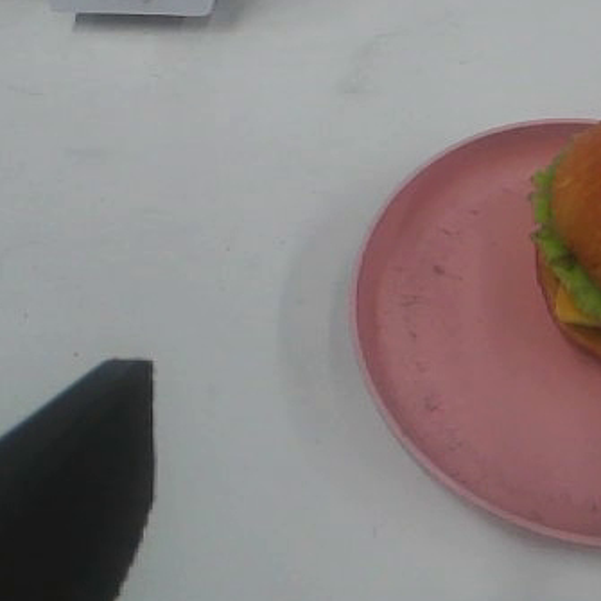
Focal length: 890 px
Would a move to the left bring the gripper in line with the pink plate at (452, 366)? No.
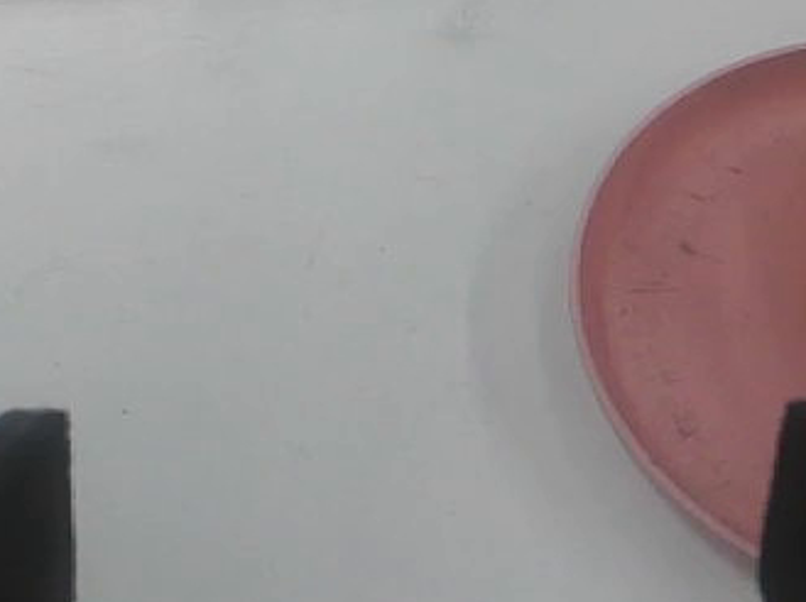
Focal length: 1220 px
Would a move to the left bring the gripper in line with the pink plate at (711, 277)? No.
